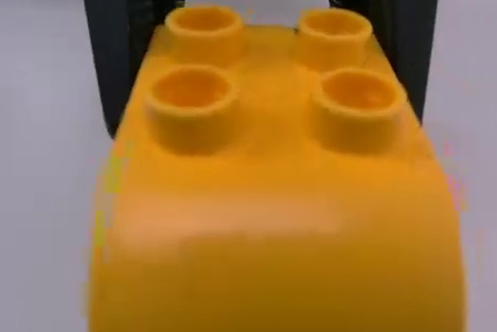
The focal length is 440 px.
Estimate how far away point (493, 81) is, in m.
0.203
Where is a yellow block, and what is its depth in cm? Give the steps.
Pixel: (276, 270)
Endpoints: (94, 228), (456, 216)
Apparent span = √((456 - 94)² + (228 - 216)²) = 362 px
True span ≈ 4.5 cm
Depth = focal length × true span / apparent span = 440 × 4.5 / 362 = 5.5 cm
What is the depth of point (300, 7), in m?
0.246
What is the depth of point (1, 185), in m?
0.140
